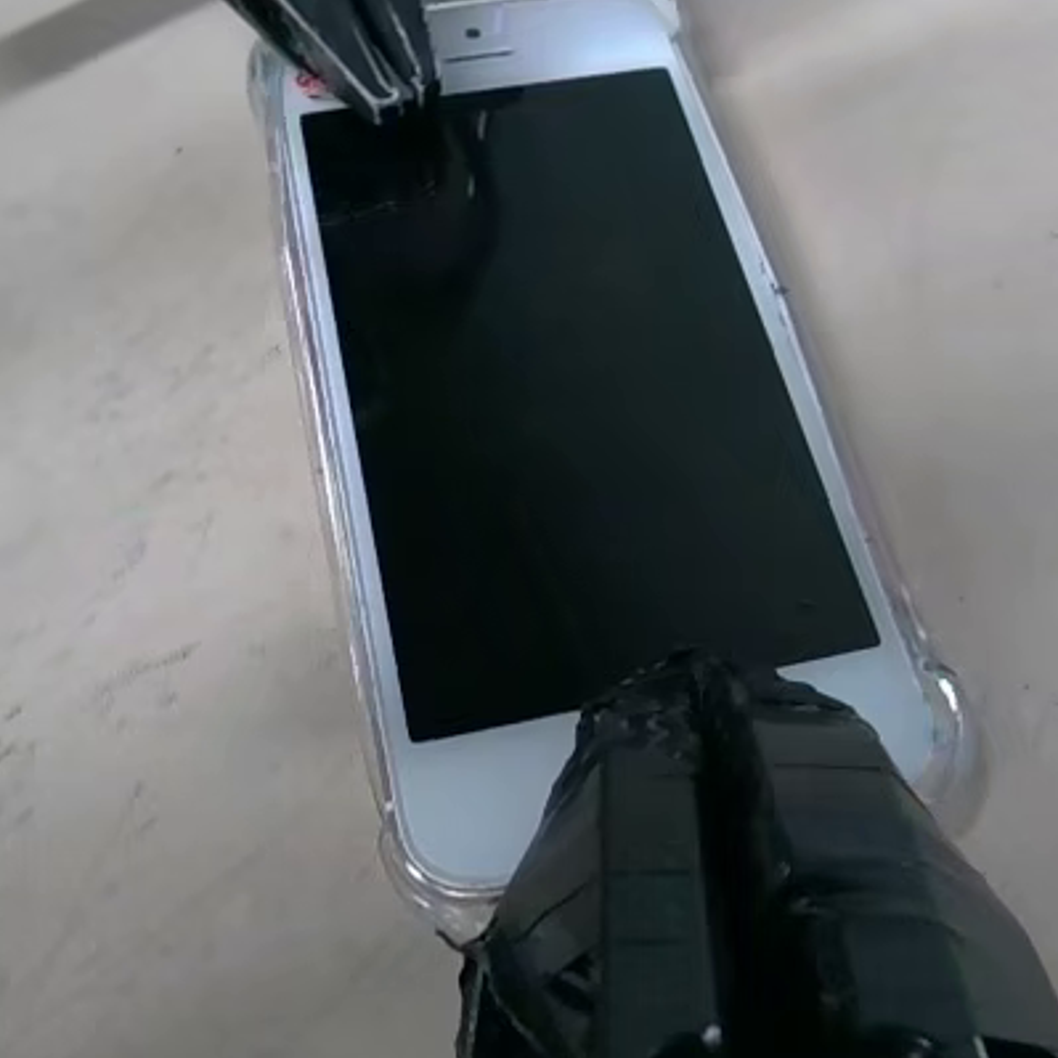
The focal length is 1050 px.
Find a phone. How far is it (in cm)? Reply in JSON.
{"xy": [608, 454], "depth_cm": 11.9}
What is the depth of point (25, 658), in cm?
12.3
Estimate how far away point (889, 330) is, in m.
0.125
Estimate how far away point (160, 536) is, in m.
0.127
